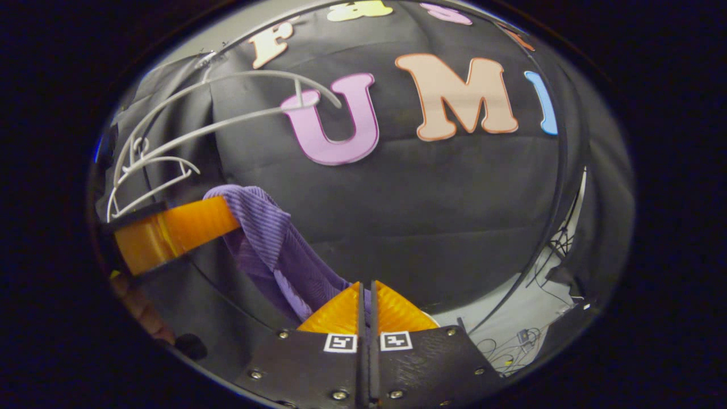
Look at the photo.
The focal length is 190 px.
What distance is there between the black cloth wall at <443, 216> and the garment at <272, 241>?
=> around 530 millimeters
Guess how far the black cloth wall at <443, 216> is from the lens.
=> around 548 millimeters
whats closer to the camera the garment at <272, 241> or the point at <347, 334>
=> the point at <347, 334>
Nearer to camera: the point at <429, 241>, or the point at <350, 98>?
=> the point at <350, 98>
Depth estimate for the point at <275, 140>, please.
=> around 484 millimeters
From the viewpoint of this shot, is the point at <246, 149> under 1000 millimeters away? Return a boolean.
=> true
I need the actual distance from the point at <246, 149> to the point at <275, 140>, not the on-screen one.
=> around 131 millimeters
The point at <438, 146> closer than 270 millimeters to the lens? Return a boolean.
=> false
